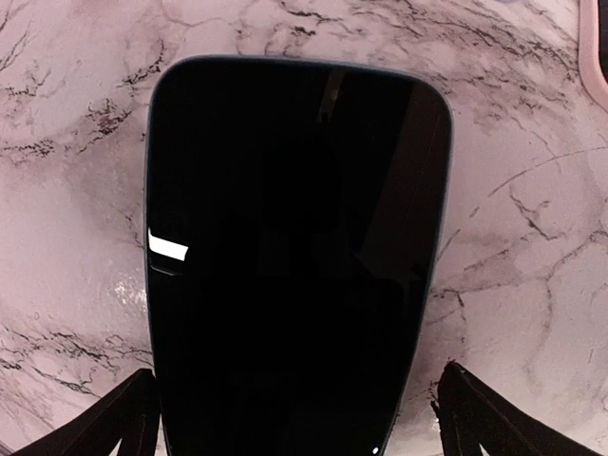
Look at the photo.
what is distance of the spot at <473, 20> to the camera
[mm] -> 90 mm
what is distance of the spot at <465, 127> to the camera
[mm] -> 93 mm
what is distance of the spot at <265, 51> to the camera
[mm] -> 92 mm
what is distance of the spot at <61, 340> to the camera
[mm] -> 101 mm
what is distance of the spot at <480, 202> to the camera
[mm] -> 95 mm
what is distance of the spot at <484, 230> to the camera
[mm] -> 96 mm
